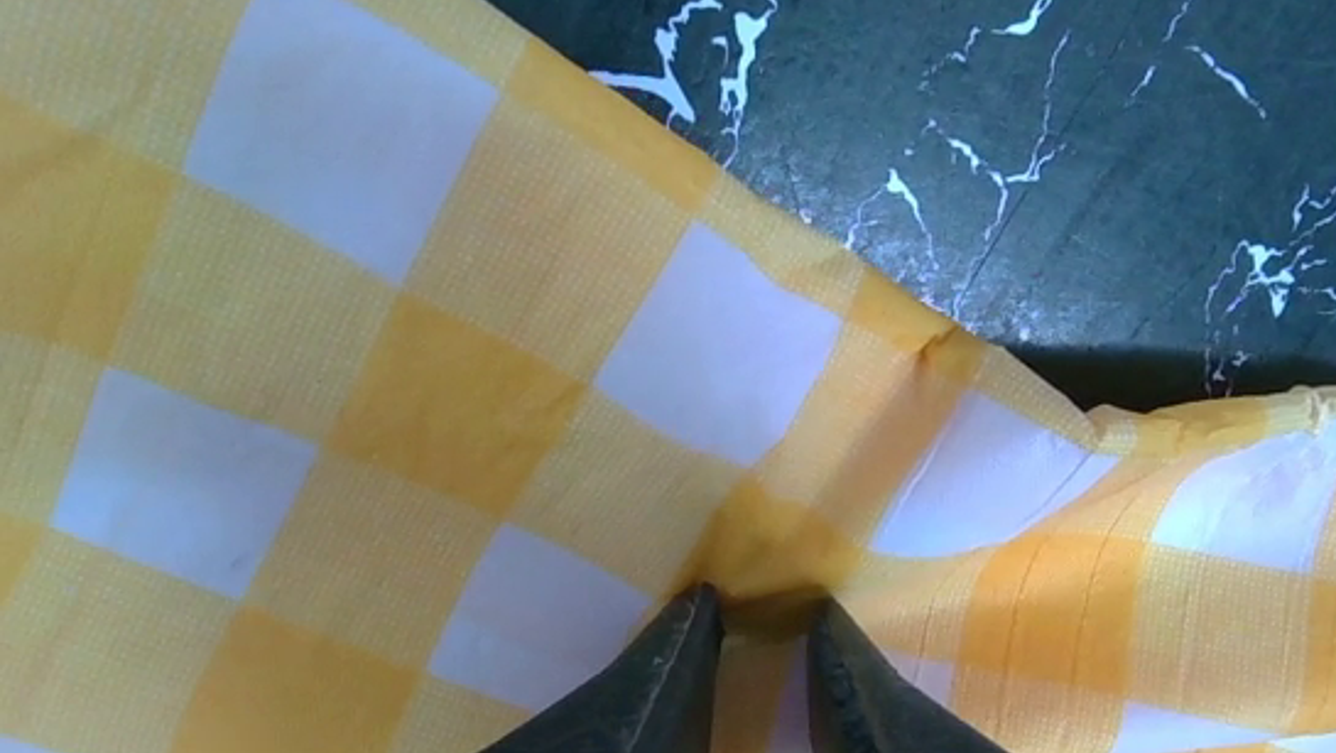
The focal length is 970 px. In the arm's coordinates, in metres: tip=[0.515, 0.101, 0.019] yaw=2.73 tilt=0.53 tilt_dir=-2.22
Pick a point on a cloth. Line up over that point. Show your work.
Cloth: pixel (405, 364)
Going straight down, the gripper lands at: (755, 616)
Offset right in the picture ≈ -0.045 m
Offset up in the picture ≈ 0.043 m
Picture right, in the arm's axes = (cos(yaw), sin(yaw)) = (cos(2.73), sin(2.73)) = (-0.916, 0.400)
Picture up, in the arm's axes = (-sin(yaw), cos(yaw)) = (-0.400, -0.916)
Move = offset right × picture right + offset up × picture up = -0.045 × (-0.916, 0.400) + 0.043 × (-0.400, -0.916) = (0.024, -0.057) m
Target = tip + move = (0.515, 0.101) + (0.024, -0.057) = (0.539, 0.044) m
Length of the move = √(0.024² + (-0.057)²) = 0.062 m
Lined up already (within 0.02 m)? 0.062 ≥ 0.02, so no
